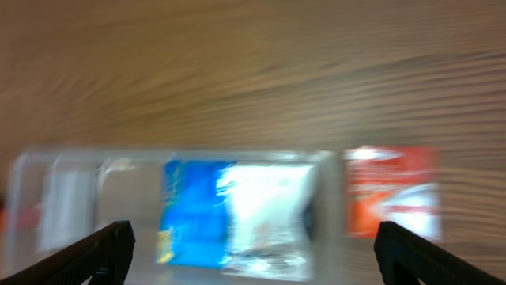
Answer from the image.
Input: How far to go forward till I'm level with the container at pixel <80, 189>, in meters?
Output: It's 0.204 meters.
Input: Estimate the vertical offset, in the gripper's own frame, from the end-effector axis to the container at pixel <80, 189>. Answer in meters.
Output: The gripper should go 0.125 meters down.
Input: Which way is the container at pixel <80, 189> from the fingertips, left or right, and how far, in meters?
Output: Close to 0.225 meters left.
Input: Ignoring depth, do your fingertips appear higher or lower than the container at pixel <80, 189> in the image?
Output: The fingertips are lower in the image.
